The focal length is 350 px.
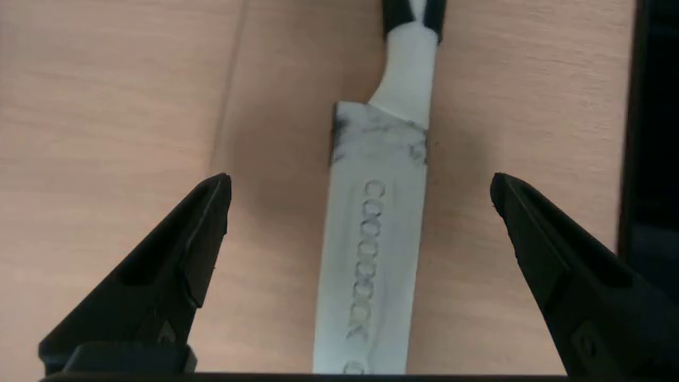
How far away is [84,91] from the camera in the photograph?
16.7 centimetres

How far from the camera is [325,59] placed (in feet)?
0.542

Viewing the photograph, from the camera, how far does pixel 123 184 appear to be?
0.167m

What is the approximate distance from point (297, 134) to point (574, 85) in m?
0.133

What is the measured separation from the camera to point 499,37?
16.4cm

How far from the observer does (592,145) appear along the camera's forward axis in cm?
16.2

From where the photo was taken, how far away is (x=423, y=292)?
6.50 inches

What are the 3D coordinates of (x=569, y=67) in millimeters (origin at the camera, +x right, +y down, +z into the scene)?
(110, -58, 163)

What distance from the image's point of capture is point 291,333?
0.165m

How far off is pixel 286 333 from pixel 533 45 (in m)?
0.181

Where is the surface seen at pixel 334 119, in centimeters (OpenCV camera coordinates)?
(-0.1, -3.2, 16.0)

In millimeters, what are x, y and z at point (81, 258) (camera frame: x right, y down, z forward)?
(-123, 33, 166)

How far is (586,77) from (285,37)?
0.472ft

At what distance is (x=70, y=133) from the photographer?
167 millimetres

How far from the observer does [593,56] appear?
16.3 centimetres

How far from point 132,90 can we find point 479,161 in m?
0.170

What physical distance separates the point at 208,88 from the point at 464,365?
181 millimetres

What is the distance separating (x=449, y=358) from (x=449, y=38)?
0.153 metres
